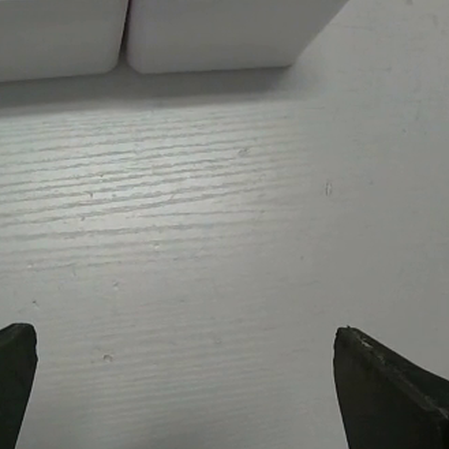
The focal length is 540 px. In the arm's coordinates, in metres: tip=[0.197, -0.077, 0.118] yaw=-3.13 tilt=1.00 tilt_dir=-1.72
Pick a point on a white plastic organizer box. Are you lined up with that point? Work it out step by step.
White plastic organizer box: pixel (261, 26)
Going straight down, the gripper lands at: (137, 335)
Gap right in the image ≈ 0.047 m
Gap up in the image ≈ 0.133 m
Image right, in the arm's axes = (cos(yaw), sin(yaw)) = (cos(-3.13), sin(-3.13)) = (-1.000, -0.012)
Image up, in the arm's axes = (-sin(yaw), cos(yaw)) = (0.012, -1.000)
Move = gap right × image right + gap up × image up = 0.047 × (-1.000, -0.012) + 0.133 × (0.012, -1.000) = (-0.045, -0.134) m
Goal = tip + move = (0.197, -0.077) + (-0.045, -0.134) = (0.152, -0.211) m
Distance to move = √((-0.045)² + (-0.134)²) = 0.141 m
Lined up (within 0.02 m)? 0.141 ≥ 0.02, so no
